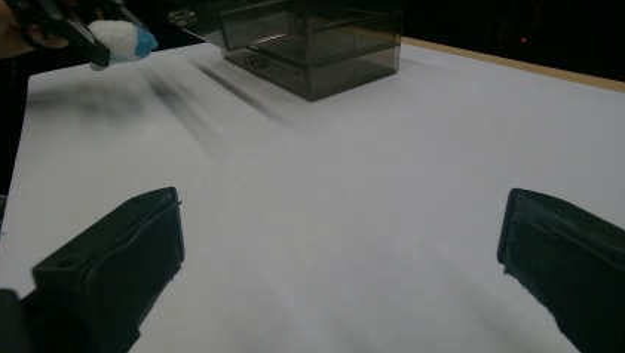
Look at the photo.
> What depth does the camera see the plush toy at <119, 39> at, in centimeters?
approximately 30.3 cm
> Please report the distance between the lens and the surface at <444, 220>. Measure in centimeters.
approximately 18.9 cm
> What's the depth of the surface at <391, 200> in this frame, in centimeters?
approximately 20.7 cm
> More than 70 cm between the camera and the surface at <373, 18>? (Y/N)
N
